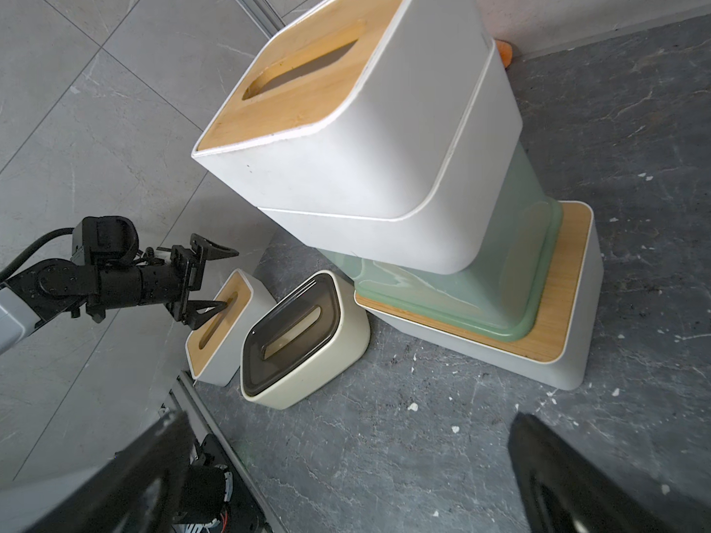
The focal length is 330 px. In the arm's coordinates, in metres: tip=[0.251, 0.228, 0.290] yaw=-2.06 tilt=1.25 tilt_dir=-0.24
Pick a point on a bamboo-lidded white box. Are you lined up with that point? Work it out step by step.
Bamboo-lidded white box: at (349, 113)
Where the gripper would land if lowered vertically: (560, 502)
Offset right in the image ≈ 0.021 m (measured in the arm's xy plane; from this camera angle, the point appears left of the landing spot)
Offset up in the image ≈ 0.090 m
Image right, in the arm's axes = (cos(yaw), sin(yaw)) = (cos(-2.06), sin(-2.06)) = (-0.470, -0.883)
Image up, in the arm's axes = (-sin(yaw), cos(yaw)) = (0.883, -0.470)
Move = offset right · image right + offset up · image up = 0.021 · (-0.470, -0.883) + 0.090 · (0.883, -0.470) = (0.070, -0.061) m
Goal = tip + move = (0.251, 0.228) + (0.070, -0.061) = (0.321, 0.167) m
Distance to move = √(0.070² + (-0.061)²) = 0.093 m
Lined up (within 0.02 m)? 0.093 ≥ 0.02, so no
